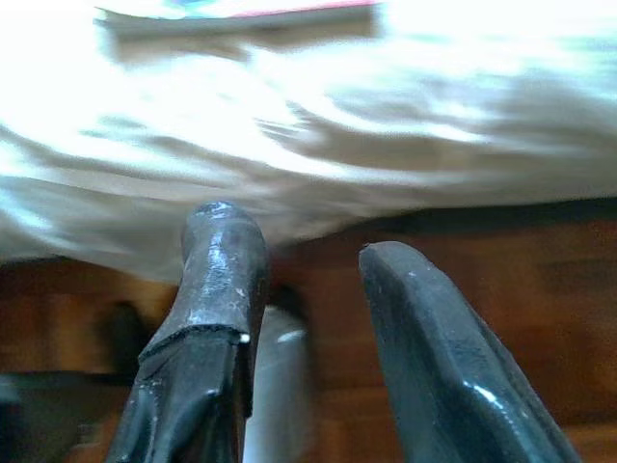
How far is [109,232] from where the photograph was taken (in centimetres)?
25.8

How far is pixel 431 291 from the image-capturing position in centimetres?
6.8

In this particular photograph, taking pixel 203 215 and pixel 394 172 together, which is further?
pixel 394 172

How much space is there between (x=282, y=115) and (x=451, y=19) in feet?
0.324

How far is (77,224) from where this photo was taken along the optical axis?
9.66 inches

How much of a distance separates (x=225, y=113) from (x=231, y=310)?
169 mm

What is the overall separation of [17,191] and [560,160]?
1.060 ft

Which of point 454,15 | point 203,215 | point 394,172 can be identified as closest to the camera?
point 203,215

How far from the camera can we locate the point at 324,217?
256 mm

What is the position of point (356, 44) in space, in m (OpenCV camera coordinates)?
(0.028, -0.096, 0.196)

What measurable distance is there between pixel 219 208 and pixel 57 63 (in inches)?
7.07

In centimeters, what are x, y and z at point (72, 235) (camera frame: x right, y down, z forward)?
(-15.2, 0.3, 25.4)

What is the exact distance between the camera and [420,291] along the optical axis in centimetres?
6.9

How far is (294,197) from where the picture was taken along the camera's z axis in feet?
0.783

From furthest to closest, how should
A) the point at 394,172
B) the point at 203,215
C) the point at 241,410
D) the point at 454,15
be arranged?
1. the point at 394,172
2. the point at 454,15
3. the point at 203,215
4. the point at 241,410

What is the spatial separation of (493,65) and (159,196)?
0.655 feet

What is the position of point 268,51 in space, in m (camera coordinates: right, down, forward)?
(-0.018, -0.094, 0.199)

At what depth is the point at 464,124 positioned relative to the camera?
0.689 ft

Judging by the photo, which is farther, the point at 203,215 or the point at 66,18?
the point at 66,18

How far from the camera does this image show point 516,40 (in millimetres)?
192

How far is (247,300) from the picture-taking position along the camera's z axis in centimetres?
6.3

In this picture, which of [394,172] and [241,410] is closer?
[241,410]

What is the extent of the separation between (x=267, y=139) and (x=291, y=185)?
3.3 centimetres
